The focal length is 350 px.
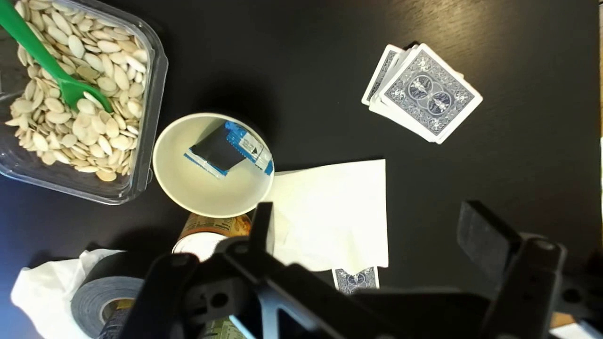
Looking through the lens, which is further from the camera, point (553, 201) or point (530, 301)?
point (553, 201)

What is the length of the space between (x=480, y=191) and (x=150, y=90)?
1.252 feet

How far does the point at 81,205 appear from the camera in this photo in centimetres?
43.3

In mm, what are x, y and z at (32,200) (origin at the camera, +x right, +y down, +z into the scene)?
(-336, 36, 428)

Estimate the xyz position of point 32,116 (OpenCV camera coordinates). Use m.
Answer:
(-0.250, -0.052, 0.319)

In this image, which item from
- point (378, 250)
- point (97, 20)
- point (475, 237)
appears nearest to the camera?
point (475, 237)

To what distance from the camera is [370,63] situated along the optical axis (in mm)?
349

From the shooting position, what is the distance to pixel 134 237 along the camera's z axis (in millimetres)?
458

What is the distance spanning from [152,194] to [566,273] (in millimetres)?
416

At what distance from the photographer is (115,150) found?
33.5 cm

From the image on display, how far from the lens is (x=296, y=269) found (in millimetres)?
96

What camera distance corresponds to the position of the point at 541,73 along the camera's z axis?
1.159ft

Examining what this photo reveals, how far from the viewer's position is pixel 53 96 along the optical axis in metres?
0.316

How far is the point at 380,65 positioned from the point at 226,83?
15.9 cm

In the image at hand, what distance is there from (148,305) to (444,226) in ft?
1.389

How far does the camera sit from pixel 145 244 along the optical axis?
0.464 meters

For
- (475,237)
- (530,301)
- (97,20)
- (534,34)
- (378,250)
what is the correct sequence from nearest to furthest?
(530,301), (475,237), (97,20), (534,34), (378,250)

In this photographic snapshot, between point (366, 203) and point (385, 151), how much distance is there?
73 mm

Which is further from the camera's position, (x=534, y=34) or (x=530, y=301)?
(x=534, y=34)

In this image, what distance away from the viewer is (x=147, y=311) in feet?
0.284

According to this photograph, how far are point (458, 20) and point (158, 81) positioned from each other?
28.5 centimetres

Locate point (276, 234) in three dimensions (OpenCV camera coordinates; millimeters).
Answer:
(-36, 82, 453)

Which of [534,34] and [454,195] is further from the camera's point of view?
[454,195]
